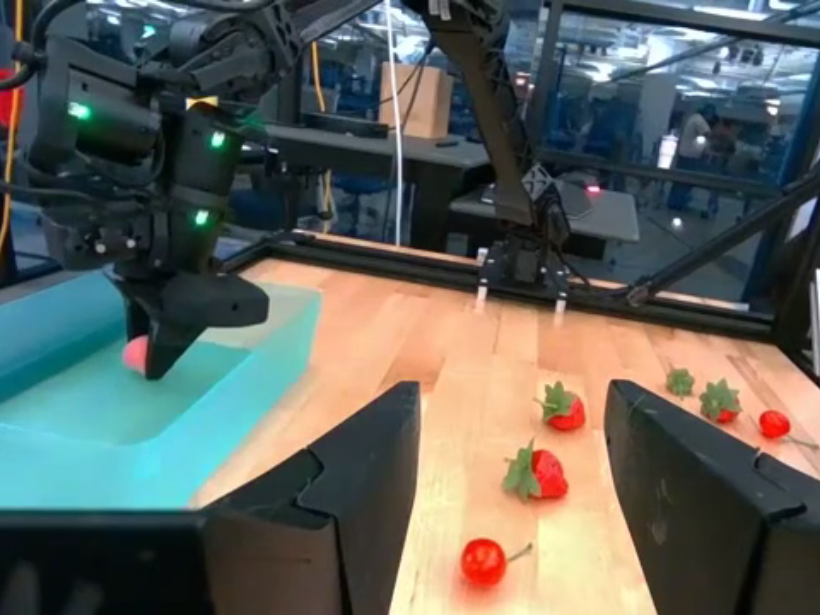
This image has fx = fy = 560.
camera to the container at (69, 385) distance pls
~42 cm.

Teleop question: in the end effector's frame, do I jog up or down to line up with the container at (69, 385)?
Down.

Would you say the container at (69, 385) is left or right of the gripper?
Left.

